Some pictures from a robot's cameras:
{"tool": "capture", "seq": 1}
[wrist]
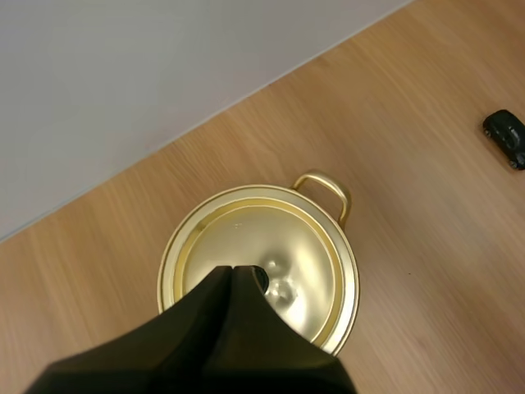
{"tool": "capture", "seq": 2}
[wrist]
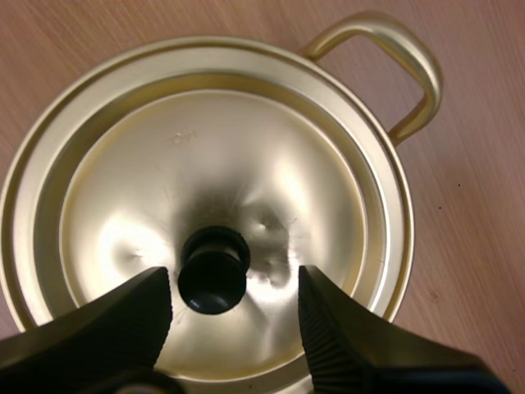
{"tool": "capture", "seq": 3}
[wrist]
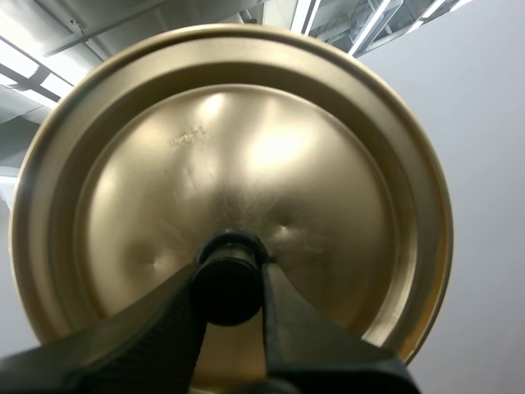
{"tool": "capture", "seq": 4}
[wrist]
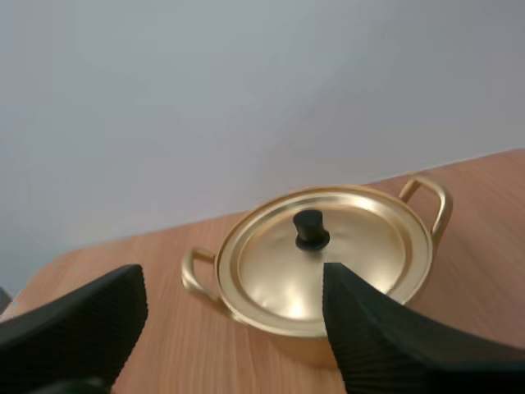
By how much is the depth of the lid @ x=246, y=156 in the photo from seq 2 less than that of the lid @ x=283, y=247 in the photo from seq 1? 143 millimetres
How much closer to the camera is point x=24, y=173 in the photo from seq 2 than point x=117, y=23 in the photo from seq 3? 1839 millimetres
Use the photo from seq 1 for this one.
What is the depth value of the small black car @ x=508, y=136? 327 millimetres
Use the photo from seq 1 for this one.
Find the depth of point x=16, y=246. 370 millimetres
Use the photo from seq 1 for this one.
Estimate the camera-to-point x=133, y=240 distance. 359 millimetres
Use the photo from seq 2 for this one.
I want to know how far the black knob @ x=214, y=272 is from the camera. 107 millimetres
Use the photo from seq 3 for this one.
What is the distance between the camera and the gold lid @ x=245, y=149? 152 millimetres
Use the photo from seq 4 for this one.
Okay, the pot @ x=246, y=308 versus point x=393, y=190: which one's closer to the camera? The pot @ x=246, y=308
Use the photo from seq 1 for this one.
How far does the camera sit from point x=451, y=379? 297 millimetres
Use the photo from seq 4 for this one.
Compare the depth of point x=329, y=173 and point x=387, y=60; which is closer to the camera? Point x=387, y=60
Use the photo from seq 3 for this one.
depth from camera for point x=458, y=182 459 millimetres
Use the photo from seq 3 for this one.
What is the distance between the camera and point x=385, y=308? 155 millimetres
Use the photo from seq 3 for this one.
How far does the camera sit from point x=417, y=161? 147 millimetres
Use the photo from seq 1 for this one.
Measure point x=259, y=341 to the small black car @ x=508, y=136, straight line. 375 millimetres
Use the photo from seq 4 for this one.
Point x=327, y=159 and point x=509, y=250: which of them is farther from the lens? Point x=327, y=159
